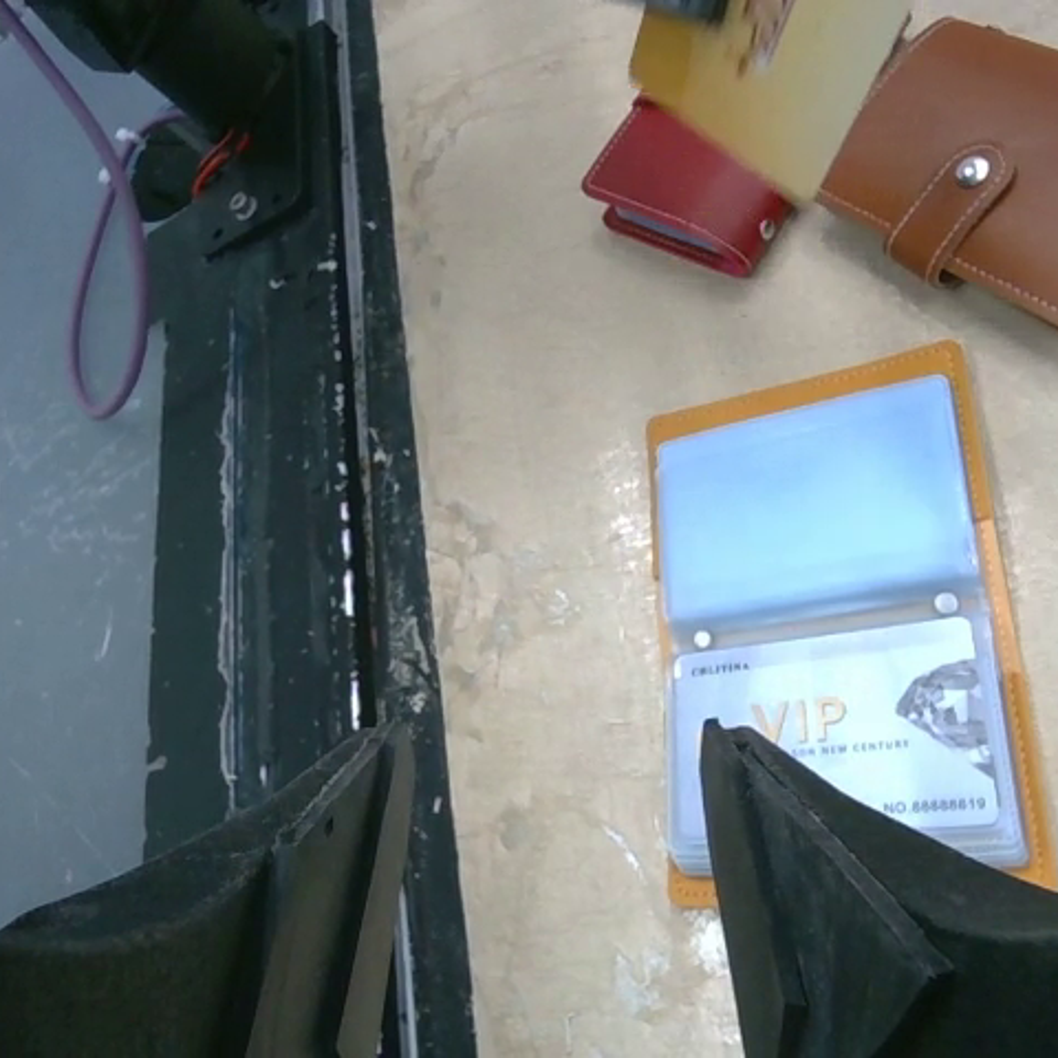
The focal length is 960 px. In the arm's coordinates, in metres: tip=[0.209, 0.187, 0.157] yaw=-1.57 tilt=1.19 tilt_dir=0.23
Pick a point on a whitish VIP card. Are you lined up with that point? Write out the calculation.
Whitish VIP card: at (843, 728)
Where the gripper would land, going straight down: (815, 849)
Error right in the image ≈ 0.015 m
Error up in the image ≈ 0.030 m
Image right, in the arm's axes = (cos(yaw), sin(yaw)) = (cos(-1.57), sin(-1.57)) = (0.001, -1.000)
Image up, in the arm's axes = (-sin(yaw), cos(yaw)) = (1.000, 0.001)
Move = error right × image right + error up × image up = 0.015 × (0.001, -1.000) + 0.030 × (1.000, 0.001) = (0.030, -0.015) m
New position = tip + move = (0.209, 0.187) + (0.030, -0.015) = (0.239, 0.172) m
Distance to move = √(0.030² + (-0.015)²) = 0.034 m
Lined up (within 0.02 m)? 0.034 ≥ 0.02, so no
